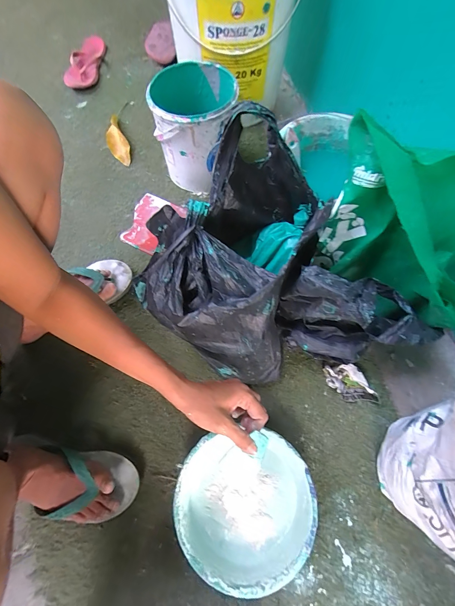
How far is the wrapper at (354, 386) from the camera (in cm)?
51.5
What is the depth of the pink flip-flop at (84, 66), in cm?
90.4
